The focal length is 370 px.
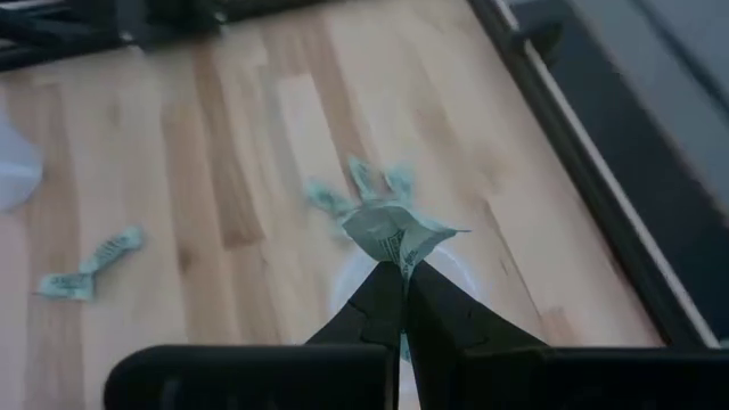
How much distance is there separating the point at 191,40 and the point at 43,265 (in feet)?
0.954

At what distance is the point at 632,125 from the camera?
48.8 cm

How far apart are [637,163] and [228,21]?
0.537m

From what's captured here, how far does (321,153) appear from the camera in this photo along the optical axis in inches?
15.23

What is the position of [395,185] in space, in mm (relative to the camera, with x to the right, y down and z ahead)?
(30, -21, 366)

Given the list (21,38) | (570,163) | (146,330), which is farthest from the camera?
(21,38)

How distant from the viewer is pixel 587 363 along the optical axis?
35mm

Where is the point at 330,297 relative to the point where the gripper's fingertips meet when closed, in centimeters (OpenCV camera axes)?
(-4.2, 6.4, 22.2)

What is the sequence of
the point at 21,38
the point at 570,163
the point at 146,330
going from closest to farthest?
the point at 146,330 < the point at 570,163 < the point at 21,38

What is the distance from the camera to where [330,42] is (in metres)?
0.444

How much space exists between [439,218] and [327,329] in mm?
307

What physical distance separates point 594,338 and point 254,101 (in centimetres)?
40.9

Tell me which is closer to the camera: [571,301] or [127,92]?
[571,301]

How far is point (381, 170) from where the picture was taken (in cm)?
37.9

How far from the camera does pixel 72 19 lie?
1.391 feet

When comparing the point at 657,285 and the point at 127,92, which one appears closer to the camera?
the point at 657,285

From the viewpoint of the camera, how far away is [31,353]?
313 mm

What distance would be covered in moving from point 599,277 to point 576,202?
7.6cm

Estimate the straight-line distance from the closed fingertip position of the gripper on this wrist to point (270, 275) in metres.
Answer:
0.254

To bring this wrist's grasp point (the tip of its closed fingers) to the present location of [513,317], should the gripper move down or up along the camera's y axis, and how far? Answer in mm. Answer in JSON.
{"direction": "down", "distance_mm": 80}

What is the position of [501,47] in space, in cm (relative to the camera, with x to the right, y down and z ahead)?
(16.2, -18.9, 43.5)

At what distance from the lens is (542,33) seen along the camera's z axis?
42.6 cm

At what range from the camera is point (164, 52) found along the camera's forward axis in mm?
436

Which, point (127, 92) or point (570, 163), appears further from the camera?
point (127, 92)

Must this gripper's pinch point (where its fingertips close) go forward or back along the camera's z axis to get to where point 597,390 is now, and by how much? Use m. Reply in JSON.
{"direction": "back", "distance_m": 0.073}

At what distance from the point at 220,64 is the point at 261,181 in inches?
6.50

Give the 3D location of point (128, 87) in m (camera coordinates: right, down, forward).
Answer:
(-0.271, -0.136, 0.417)
